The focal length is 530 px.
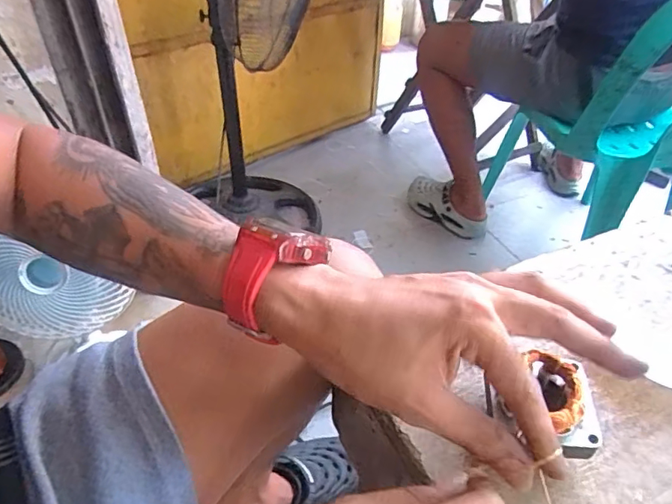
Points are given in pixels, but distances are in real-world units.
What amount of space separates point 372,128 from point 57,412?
1.79 metres

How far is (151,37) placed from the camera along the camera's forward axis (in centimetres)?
136.4

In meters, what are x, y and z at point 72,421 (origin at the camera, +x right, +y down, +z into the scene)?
(-0.179, 0.117, 0.377)

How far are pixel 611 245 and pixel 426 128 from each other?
1.60 m

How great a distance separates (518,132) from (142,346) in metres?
1.34

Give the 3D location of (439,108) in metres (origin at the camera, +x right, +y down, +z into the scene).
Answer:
(0.296, -0.403, 1.482)

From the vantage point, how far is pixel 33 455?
36.0 cm

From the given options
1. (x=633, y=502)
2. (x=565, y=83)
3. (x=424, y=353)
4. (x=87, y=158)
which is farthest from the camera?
(x=565, y=83)

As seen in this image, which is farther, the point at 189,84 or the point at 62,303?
the point at 189,84

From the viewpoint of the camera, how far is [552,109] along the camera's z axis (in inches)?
46.33

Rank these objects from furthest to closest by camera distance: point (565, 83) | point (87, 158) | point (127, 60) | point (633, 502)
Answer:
point (565, 83) → point (127, 60) → point (87, 158) → point (633, 502)

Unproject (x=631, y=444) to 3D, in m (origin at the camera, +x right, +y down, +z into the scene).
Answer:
(0.185, 0.120, 0.307)

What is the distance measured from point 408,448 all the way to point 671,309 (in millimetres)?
253

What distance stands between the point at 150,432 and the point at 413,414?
21.3 centimetres

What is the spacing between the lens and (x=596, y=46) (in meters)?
1.05

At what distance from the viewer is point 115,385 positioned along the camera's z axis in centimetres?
37.8

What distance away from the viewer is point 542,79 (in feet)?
3.85

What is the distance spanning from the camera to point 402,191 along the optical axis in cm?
173.2

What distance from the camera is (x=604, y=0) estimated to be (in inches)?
40.94

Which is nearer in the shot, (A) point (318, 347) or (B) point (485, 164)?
(A) point (318, 347)

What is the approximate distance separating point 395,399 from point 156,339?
0.22 m

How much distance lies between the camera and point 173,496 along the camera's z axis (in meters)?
0.38

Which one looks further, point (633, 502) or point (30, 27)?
point (30, 27)
